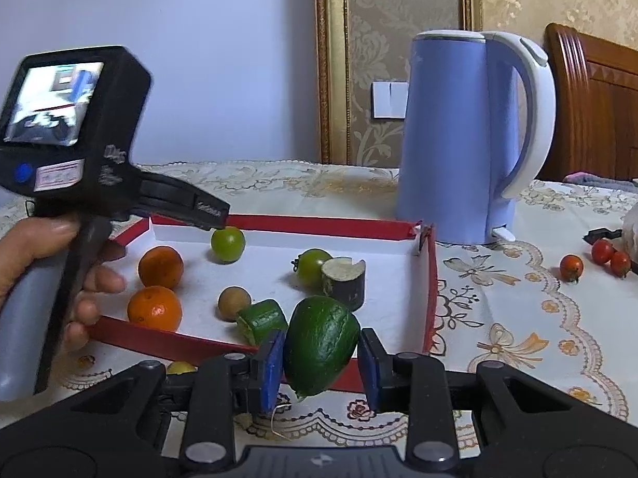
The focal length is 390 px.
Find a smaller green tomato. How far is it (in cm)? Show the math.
Position in the image: (311, 266)
Opposite edges: (304, 287), (315, 248)
Apparent size = √((315 - 304)² + (287 - 248)²) = 41 px
Physical size ≈ 3.5 cm
Distance from the camera = focal length · physical size / apparent size = 390 · 3.5 / 41 = 33.3 cm
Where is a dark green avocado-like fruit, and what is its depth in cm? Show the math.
Position in the image: (322, 343)
Opposite edges: (301, 397), (334, 299)
Apparent size = √((334 - 301)² + (397 - 299)²) = 103 px
Physical size ≈ 3.8 cm
Distance from the camera = focal length · physical size / apparent size = 390 · 3.8 / 103 = 14.4 cm
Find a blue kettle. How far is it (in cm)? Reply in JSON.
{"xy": [464, 139], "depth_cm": 36.6}
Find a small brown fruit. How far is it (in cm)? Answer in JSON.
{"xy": [235, 302], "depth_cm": 29.4}
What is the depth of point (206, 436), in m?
0.061
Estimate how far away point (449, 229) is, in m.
0.408
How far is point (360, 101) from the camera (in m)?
0.887
